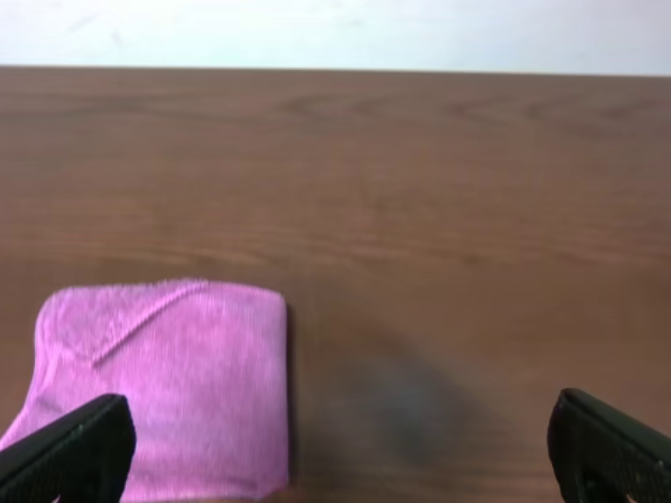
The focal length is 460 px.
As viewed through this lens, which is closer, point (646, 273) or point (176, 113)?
point (646, 273)

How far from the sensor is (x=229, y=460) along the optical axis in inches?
9.26

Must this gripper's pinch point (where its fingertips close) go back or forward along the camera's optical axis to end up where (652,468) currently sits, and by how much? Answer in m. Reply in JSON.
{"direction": "back", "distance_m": 0.034}

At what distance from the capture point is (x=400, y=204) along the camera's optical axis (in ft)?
1.402

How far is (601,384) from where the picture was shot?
303mm

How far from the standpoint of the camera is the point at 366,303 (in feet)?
1.139

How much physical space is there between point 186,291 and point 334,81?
41.3 cm

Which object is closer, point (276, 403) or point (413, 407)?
point (276, 403)

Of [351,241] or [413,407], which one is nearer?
[413,407]

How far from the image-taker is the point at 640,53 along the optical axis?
0.622 meters

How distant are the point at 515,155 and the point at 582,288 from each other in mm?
183

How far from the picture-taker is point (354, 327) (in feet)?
1.089

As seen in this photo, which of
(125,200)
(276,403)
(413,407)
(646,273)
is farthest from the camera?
(125,200)

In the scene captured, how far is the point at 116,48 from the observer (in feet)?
1.992

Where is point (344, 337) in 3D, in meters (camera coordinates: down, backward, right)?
(0.062, -0.326, 0.006)

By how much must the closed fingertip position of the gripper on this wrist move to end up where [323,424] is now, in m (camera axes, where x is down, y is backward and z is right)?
(0.074, -0.188, -0.006)

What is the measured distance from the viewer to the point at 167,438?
0.240m

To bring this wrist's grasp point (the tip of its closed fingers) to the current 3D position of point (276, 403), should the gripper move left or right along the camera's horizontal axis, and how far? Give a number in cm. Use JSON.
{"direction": "left", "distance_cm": 3.3}

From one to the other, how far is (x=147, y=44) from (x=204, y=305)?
1.583ft

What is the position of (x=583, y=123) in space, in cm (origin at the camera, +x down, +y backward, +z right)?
(-15.2, -53.5, 29.4)

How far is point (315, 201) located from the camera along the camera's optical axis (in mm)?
429

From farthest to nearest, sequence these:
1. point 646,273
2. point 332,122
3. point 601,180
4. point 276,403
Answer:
point 332,122 → point 601,180 → point 646,273 → point 276,403

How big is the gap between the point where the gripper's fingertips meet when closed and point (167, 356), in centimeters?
20.6

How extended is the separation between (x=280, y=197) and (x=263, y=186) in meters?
0.024

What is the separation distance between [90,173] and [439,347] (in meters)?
0.375

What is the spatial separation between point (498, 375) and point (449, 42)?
47.6cm

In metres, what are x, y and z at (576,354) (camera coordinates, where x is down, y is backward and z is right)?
(0.073, -0.319, 0.170)
